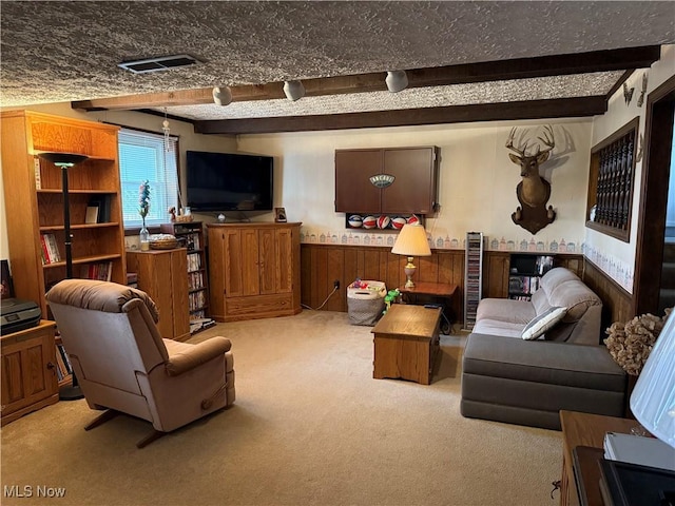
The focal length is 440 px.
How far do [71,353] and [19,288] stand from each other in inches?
38.4

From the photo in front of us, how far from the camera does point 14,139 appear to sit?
3.20m

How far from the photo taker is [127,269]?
420cm

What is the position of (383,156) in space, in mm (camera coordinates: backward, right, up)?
(-5254, 551, 1158)

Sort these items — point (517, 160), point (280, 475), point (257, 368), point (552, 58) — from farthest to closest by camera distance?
1. point (517, 160)
2. point (257, 368)
3. point (552, 58)
4. point (280, 475)

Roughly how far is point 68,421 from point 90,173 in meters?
2.15

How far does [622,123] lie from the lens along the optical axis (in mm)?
3443

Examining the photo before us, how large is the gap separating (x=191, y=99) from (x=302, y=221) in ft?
8.24

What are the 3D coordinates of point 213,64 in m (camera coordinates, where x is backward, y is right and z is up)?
(-1.66, -0.47, 0.71)

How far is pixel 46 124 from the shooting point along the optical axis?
3344 millimetres

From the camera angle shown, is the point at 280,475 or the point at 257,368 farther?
the point at 257,368

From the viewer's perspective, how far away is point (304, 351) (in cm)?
426

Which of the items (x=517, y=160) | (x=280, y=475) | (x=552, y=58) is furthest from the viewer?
(x=517, y=160)

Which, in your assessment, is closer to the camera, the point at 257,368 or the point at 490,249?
the point at 257,368

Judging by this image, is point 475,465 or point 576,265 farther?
point 576,265

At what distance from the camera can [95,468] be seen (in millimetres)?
2410

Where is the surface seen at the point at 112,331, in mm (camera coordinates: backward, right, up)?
(-2443, -1257, -439)

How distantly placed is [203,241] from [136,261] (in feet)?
3.56

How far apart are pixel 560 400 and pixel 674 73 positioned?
78.2 inches

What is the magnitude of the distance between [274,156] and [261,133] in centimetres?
43

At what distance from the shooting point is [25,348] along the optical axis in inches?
117

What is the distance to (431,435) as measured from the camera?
276 cm

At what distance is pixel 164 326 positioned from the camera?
14.1ft
